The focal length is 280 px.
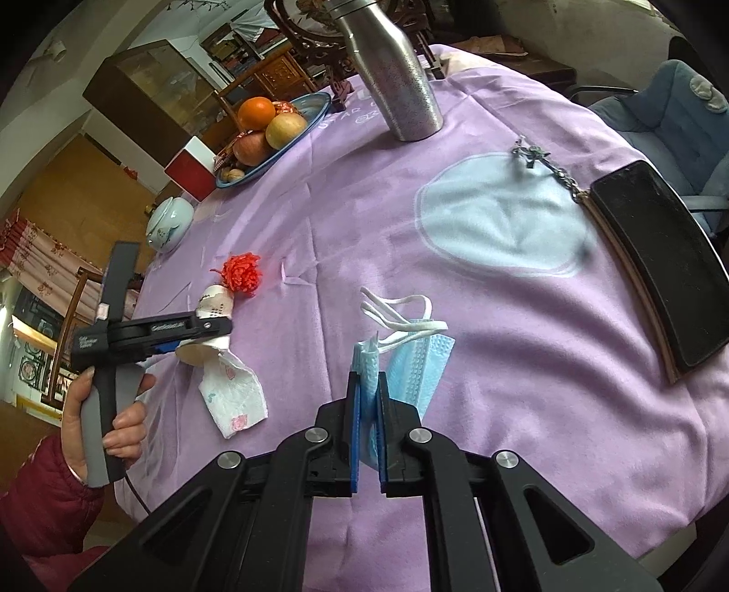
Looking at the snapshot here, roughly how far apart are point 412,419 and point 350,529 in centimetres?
13.0

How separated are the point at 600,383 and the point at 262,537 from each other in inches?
7.10

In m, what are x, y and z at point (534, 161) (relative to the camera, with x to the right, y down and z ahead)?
(0.157, -0.140, 0.201)

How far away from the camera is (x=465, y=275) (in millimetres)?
194

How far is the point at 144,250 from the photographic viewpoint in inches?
70.50

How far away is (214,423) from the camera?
245 millimetres

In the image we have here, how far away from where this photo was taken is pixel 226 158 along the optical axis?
1.588ft

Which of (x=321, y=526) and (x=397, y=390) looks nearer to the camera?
(x=397, y=390)

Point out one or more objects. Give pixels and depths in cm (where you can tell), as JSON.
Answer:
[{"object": "red box", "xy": [190, 167], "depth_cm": 50.2}, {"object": "black phone", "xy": [661, 260]}, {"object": "steel flask", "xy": [397, 78], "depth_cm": 22.6}, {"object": "lidded white pot", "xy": [167, 224], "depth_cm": 48.3}, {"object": "fruit plate", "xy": [316, 111]}]

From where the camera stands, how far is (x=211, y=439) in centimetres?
23.8

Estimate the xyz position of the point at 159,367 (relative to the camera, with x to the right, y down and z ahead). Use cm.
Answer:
(-33.1, 9.0, 35.0)

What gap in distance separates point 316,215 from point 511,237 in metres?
0.212

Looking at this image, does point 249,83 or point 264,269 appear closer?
point 264,269

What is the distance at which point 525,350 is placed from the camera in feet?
0.504

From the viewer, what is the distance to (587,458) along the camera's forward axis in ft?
0.351

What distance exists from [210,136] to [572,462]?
194.9 cm

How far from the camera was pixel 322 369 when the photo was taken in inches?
8.49

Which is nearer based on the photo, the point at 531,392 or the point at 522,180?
the point at 531,392
